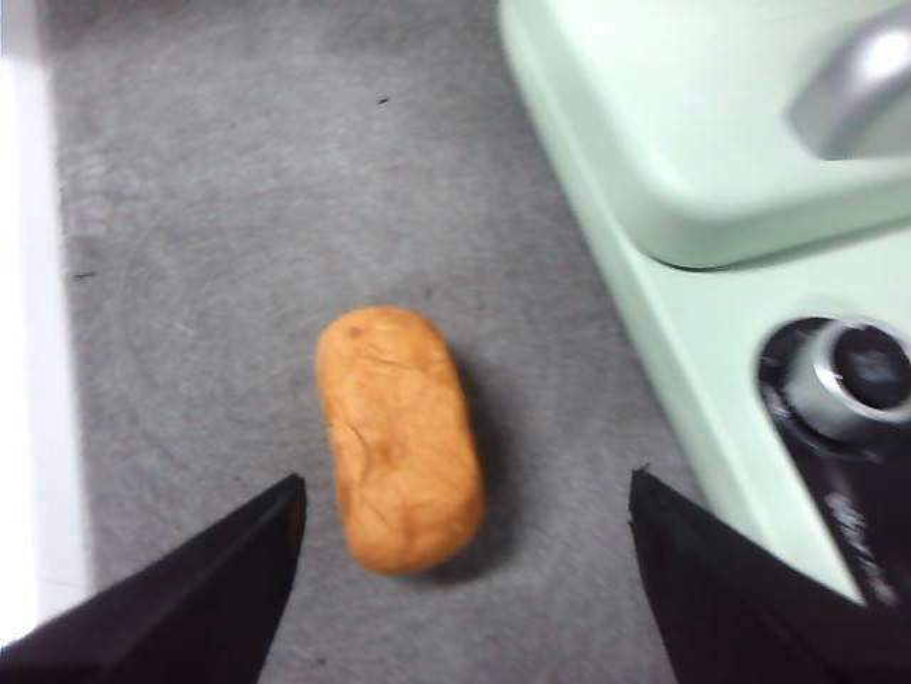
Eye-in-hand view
the potato width across = 4.4 centimeters
longest extent of the potato = 9.0 centimeters
viewer distance to the chrome handle at <864, 77> = 18.1 centimeters
